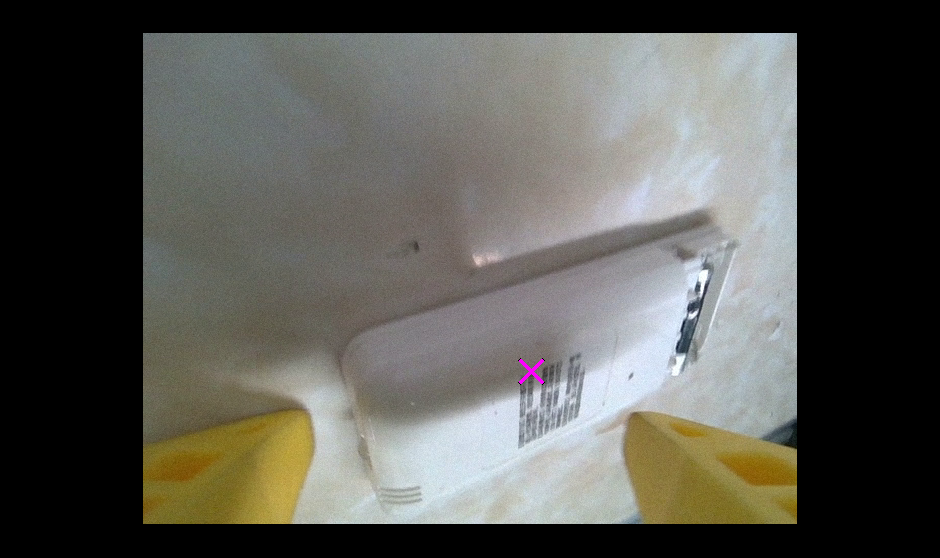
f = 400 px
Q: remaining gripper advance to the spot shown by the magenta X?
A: 7 millimetres.
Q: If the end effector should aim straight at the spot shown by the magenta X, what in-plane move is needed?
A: 15 millimetres to the right, 11 millimetres up.
